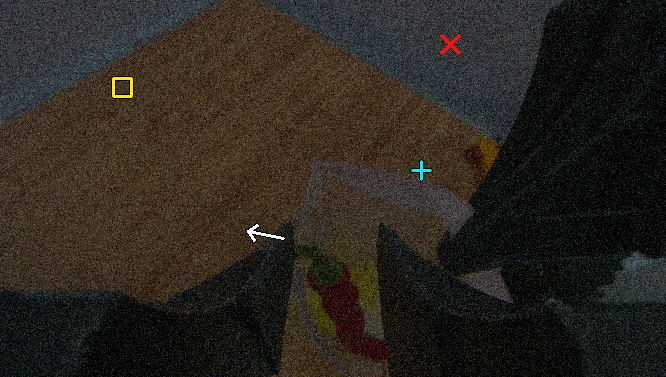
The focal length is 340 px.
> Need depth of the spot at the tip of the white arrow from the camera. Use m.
0.472
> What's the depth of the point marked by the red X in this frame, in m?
0.641
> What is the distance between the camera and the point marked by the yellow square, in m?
0.555
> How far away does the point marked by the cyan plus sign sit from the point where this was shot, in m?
0.575
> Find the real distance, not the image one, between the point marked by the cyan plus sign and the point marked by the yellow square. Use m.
0.517
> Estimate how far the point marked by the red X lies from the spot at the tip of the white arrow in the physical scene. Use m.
0.504
